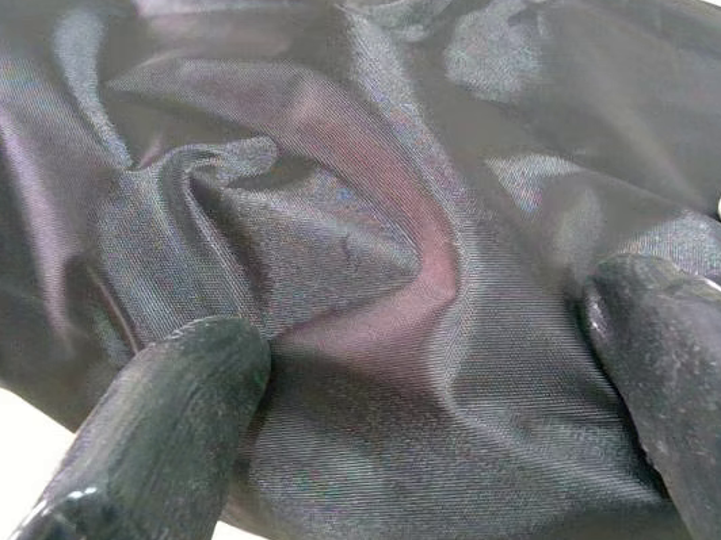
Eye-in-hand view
Relative to the camera, the point at (x=390, y=87) sits at a depth of 11.7cm.
Relative to the camera, the point at (x=21, y=280) sits at a depth of 10.9cm.
Relative to the camera, the point at (x=21, y=244) sits at a depth of 11.1cm.
Relative to the camera, the point at (x=210, y=524) sits at a depth of 7.2cm.
Relative to the camera, the point at (x=464, y=454) sits at a depth of 8.8cm.
Relative to the camera, the point at (x=266, y=401) sits at a depth of 9.8cm.
